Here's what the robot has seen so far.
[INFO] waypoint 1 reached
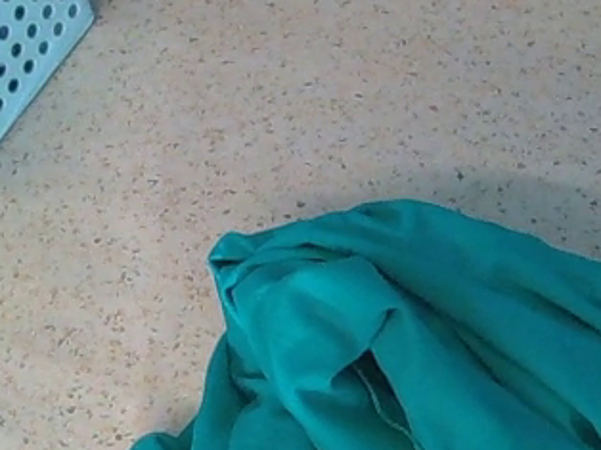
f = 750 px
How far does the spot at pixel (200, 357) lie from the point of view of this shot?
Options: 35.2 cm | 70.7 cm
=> 35.2 cm
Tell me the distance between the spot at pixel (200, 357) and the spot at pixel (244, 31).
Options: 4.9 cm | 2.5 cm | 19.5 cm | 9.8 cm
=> 19.5 cm
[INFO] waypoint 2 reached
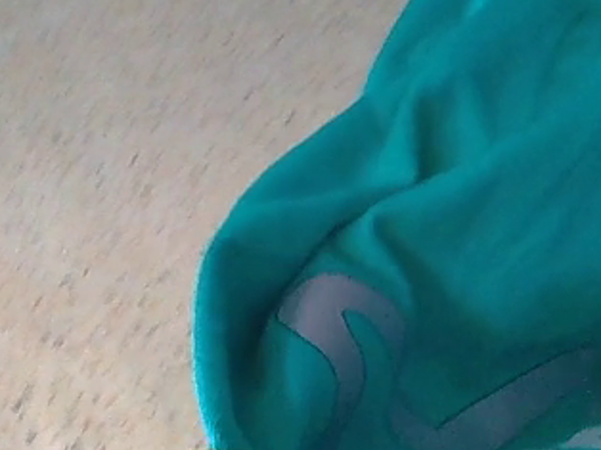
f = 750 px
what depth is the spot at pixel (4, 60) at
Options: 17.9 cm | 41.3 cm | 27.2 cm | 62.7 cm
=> 41.3 cm
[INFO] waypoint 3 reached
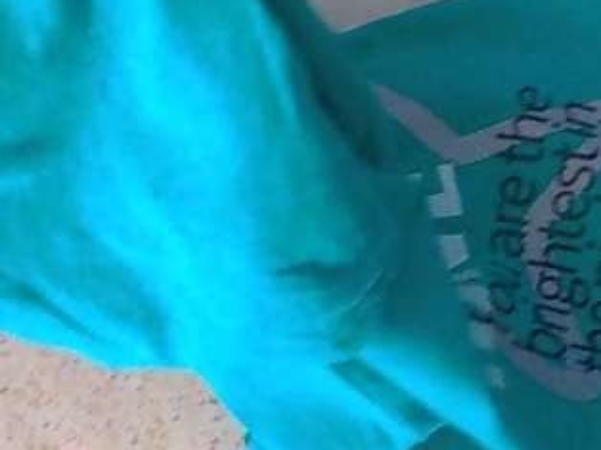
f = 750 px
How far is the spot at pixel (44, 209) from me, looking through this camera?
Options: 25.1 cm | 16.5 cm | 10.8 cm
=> 16.5 cm
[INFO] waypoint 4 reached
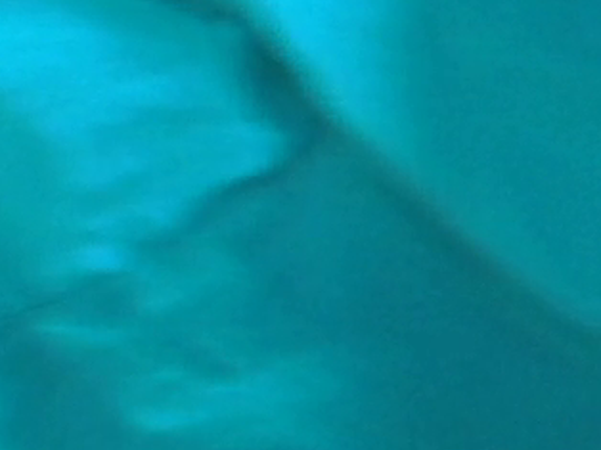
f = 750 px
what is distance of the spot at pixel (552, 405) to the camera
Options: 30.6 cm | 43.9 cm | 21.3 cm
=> 21.3 cm
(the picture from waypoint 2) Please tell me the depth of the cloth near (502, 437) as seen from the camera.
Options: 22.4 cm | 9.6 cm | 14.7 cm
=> 22.4 cm
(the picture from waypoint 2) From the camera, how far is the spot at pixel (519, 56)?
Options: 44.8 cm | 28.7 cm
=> 28.7 cm
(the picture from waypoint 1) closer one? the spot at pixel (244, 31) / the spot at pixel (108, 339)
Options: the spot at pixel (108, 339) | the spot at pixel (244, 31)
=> the spot at pixel (108, 339)
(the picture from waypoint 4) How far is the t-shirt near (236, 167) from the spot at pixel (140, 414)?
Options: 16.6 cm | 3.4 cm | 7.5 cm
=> 7.5 cm
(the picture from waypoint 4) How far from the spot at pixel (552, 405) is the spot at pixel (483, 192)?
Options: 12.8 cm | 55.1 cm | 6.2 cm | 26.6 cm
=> 6.2 cm
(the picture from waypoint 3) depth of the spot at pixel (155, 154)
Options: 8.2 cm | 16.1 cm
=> 16.1 cm
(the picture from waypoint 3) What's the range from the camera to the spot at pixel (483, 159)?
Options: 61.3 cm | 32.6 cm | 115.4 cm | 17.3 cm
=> 32.6 cm
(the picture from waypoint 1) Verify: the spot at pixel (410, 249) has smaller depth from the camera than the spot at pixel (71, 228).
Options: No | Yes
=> Yes
